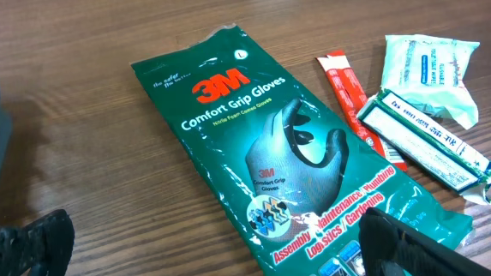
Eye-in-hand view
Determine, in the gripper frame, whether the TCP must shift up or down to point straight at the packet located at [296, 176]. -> Shift down.
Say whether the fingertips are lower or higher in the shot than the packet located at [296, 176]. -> The fingertips are lower in the shot.
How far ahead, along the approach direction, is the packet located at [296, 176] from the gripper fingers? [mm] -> Roughly 107 millimeters.
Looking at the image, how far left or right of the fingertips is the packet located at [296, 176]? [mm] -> My estimate is 61 millimeters to the right.
